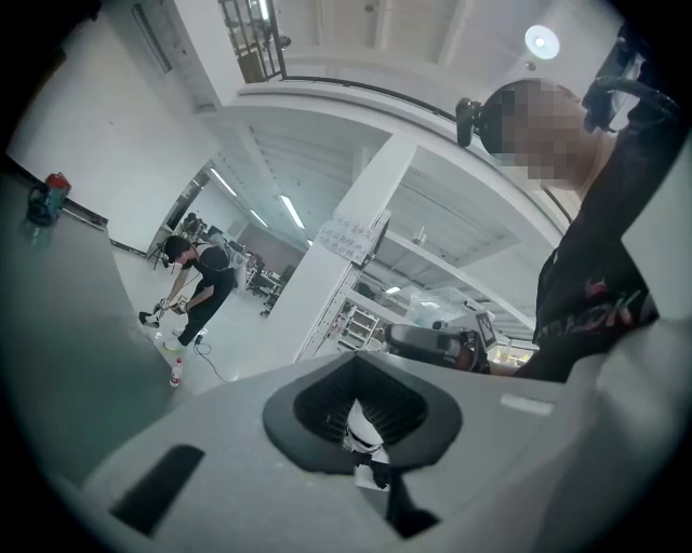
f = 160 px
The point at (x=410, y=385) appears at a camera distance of 2.7 inches.
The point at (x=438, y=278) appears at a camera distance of 45.1 inches.
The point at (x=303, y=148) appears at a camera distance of 74.3 inches.
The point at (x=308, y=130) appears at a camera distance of 61.3 inches.
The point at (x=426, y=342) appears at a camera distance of 7.5 inches.
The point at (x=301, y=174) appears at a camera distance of 97.2 inches.
